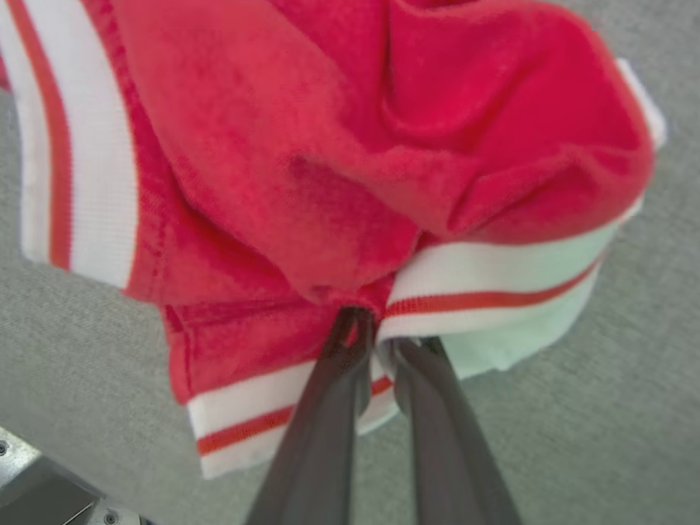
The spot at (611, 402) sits 10cm from the camera.
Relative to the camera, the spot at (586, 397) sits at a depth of 11cm.
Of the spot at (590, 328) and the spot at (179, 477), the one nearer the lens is the spot at (590, 328).
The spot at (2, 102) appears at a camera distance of 12cm.
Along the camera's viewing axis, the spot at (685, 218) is 10cm out.
